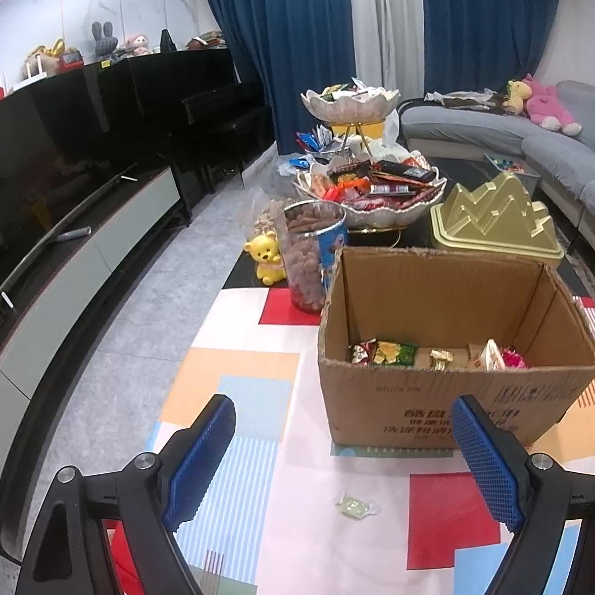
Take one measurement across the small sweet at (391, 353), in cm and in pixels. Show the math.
Physical size: about 4.8 cm
Edge pixels: (375, 352), (414, 355)
Apparent size = sqrt((414 - 375)^2 + (355 - 352)^2) = 39 px
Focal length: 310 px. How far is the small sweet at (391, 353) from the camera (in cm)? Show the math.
Depth = focal length * physical size / apparent size = 310 * 4.8 / 39 = 38.2 cm
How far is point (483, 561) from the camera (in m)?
0.211
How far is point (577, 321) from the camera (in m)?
0.230
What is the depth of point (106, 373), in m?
0.920
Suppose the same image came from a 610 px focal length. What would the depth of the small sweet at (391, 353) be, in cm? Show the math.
Depth = focal length * physical size / apparent size = 610 * 4.8 / 39 = 75.1 cm
